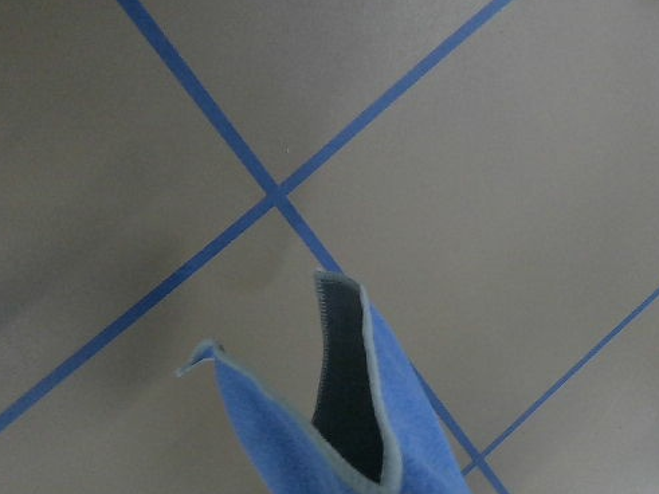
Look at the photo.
Depth to the surface at <565, 122>, please.
[A] 16.4 centimeters [B] 53.7 centimeters [C] 29.7 centimeters
B
More than 19 centimeters between the camera and the surface at <314, 145>?
[A] No [B] Yes
B
How far do you reckon the surface at <314, 145> is from the surface at <607, 475>?
[A] 41.6 centimeters [B] 62.6 centimeters
B
Measured from the camera, is the surface at <71, 34> farther than the surface at <113, 434>?
[A] No [B] Yes
A
